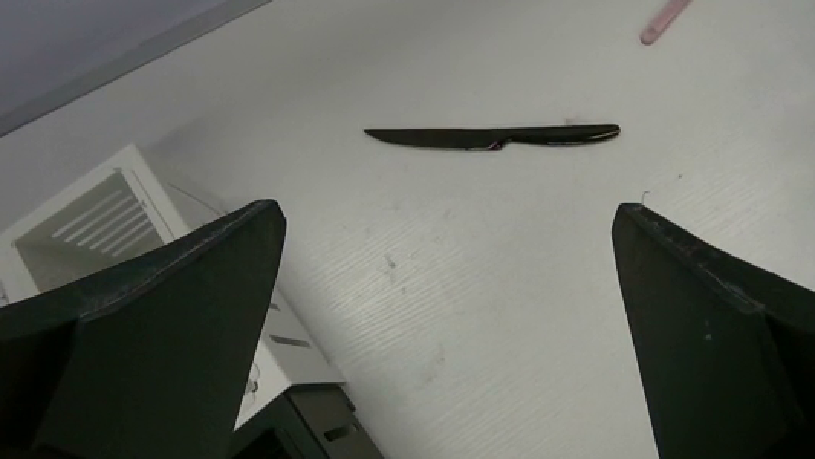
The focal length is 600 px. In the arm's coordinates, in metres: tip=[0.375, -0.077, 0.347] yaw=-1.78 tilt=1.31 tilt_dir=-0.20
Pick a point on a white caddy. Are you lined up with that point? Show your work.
White caddy: pixel (92, 230)
Where the gripper would land if it went straight down: (474, 349)
Error right in the image ≈ -0.252 m
Error up in the image ≈ 0.065 m
Image right, in the arm's axes = (cos(yaw), sin(yaw)) = (cos(-1.78), sin(-1.78)) = (-0.208, -0.978)
Image up, in the arm's axes = (-sin(yaw), cos(yaw)) = (0.978, -0.208)
Move = error right * image right + error up * image up = -0.252 * (-0.208, -0.978) + 0.065 * (0.978, -0.208) = (0.116, 0.233) m
Goal = tip + move = (0.375, -0.077) + (0.116, 0.233) = (0.491, 0.156) m
Length of the move = sqrt(0.116^2 + 0.233^2) = 0.260 m
Lined up (within 0.02 m)? 0.260 >= 0.02, so no
